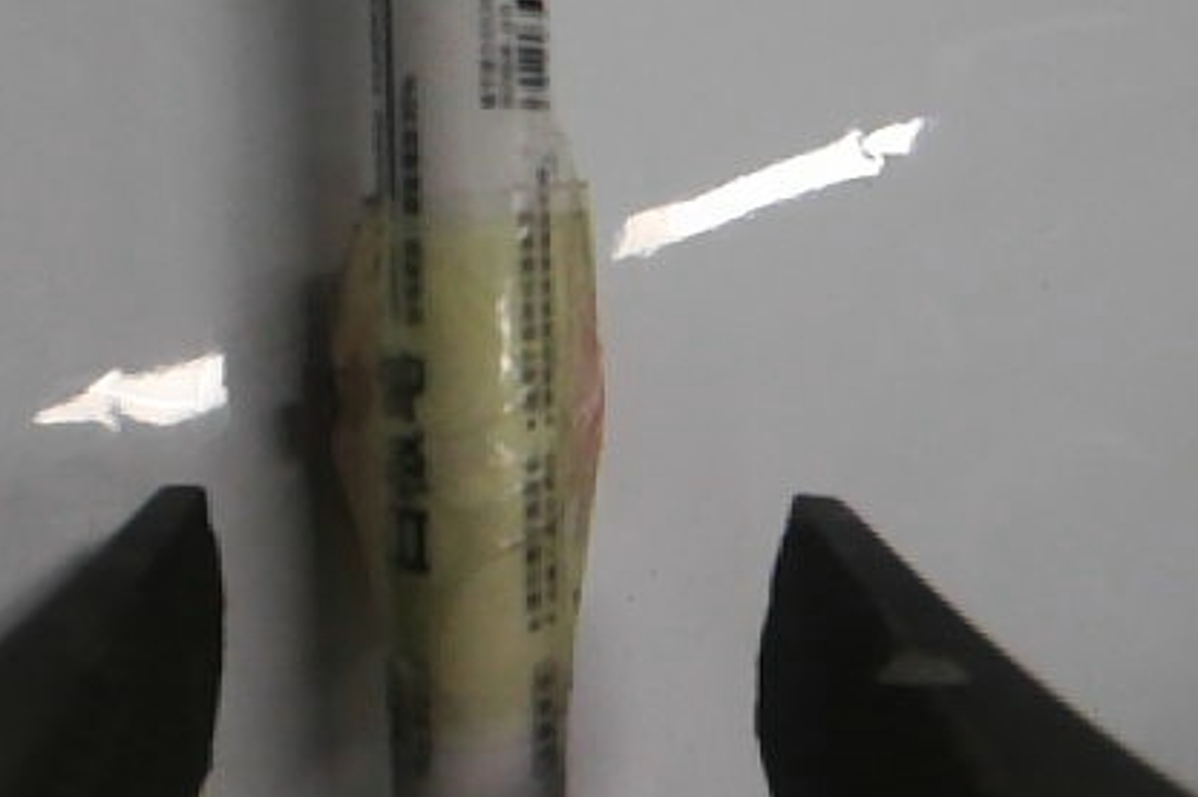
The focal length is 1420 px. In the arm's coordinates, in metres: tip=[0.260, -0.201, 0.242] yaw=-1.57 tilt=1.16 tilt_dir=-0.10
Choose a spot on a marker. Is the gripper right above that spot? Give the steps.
Marker: pixel (467, 355)
Spot straight below the gripper: (491, 611)
Error right in the image: about -0.005 m
Error up in the image: about 0.016 m
Image right, in the arm's axes = (cos(yaw), sin(yaw)) = (cos(-1.57), sin(-1.57)) = (0.001, -1.000)
Image up, in the arm's axes = (-sin(yaw), cos(yaw)) = (1.000, 0.001)
Move = error right * image right + error up * image up = -0.005 * (0.001, -1.000) + 0.016 * (1.000, 0.001) = (0.016, 0.005) m
Goal = tip + move = (0.260, -0.201) + (0.016, 0.005) = (0.276, -0.196) m
Distance to move = sqrt(0.016^2 + 0.005^2) = 0.017 m
Lined up (within 0.02 m)? 0.017 < 0.02, so yes
